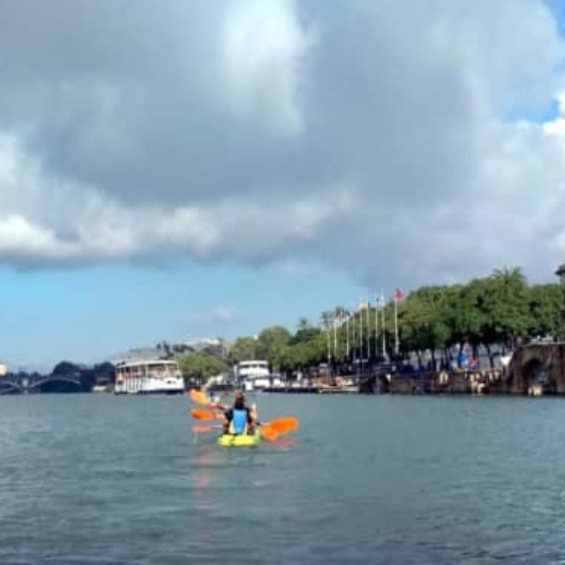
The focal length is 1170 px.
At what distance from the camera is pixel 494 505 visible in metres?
20.7

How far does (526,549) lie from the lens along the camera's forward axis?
15.5 meters

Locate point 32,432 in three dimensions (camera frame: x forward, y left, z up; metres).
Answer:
(61.75, 13.04, -7.87)

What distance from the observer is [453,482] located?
25173mm

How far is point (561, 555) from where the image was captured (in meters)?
15.0

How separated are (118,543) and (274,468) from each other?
12484 millimetres

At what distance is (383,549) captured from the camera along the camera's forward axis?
1578 centimetres

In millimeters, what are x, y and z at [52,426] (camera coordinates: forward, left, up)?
(70122, 13646, -8581)

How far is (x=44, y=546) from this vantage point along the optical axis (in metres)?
17.4

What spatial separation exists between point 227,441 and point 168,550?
19.2 metres

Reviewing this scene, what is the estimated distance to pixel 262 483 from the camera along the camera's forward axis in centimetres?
2579

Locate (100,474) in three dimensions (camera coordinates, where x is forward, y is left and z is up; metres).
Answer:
(30.53, 4.71, -5.00)

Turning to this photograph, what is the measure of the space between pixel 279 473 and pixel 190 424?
34.2 metres

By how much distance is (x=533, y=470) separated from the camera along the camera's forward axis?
91.5 feet

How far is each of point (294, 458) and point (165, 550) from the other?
1677 cm

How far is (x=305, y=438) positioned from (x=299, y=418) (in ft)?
70.6

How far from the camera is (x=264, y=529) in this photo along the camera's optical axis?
18.3 m
